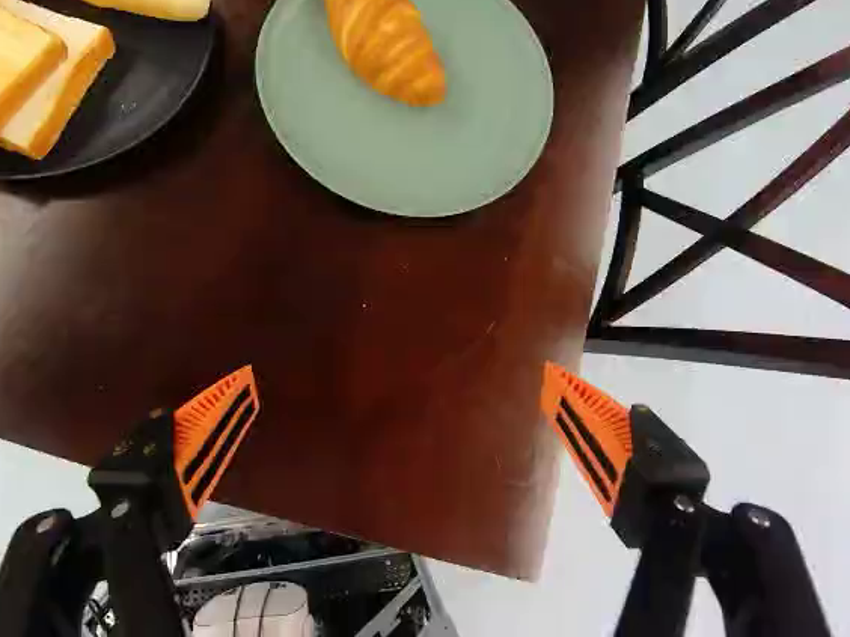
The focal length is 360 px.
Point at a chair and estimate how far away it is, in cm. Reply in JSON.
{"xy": [746, 223], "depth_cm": 45.0}
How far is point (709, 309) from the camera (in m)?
1.147
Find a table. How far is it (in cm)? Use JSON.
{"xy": [354, 307], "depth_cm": 28.4}
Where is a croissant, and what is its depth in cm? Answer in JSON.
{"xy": [385, 38], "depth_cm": 28.3}
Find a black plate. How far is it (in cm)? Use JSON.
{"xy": [183, 92], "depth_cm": 28.0}
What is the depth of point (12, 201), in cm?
25.9
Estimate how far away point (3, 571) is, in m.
0.086
